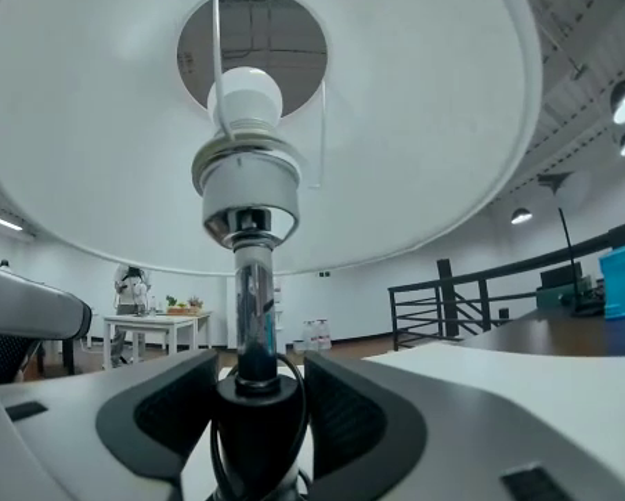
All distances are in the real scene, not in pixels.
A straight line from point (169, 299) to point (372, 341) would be 3.48 metres long.
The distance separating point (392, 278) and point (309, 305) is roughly 1.72 metres.
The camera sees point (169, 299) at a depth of 2.74 metres.
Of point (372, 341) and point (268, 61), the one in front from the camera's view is point (268, 61).
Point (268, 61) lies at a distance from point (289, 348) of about 3.78 metres.
